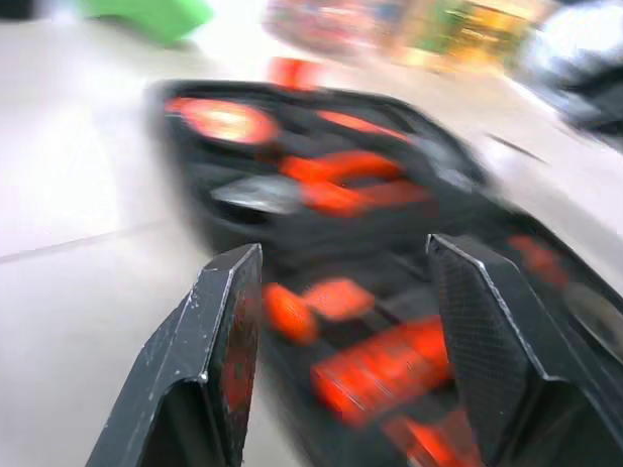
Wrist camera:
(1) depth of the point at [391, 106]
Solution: 36.6 cm
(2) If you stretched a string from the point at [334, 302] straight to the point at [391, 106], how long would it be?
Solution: 24.1 cm
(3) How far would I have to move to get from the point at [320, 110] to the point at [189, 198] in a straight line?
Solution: 15.0 cm
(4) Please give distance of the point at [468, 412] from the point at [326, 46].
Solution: 45.3 cm
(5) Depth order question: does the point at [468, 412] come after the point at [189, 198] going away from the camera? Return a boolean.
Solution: false
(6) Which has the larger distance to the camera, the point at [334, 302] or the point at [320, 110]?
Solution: the point at [320, 110]
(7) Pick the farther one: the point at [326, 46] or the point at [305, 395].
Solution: the point at [326, 46]
